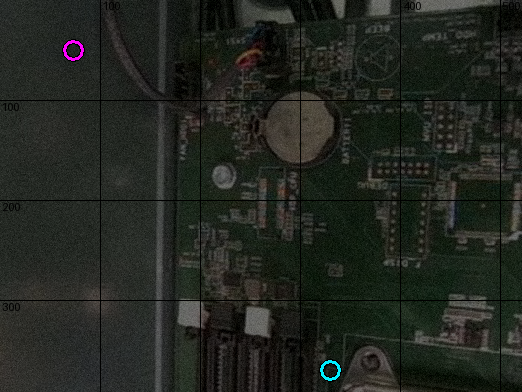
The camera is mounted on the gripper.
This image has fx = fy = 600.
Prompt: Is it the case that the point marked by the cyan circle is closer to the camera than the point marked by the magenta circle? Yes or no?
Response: No.

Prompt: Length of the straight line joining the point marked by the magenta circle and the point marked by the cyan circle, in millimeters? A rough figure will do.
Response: 113 mm.

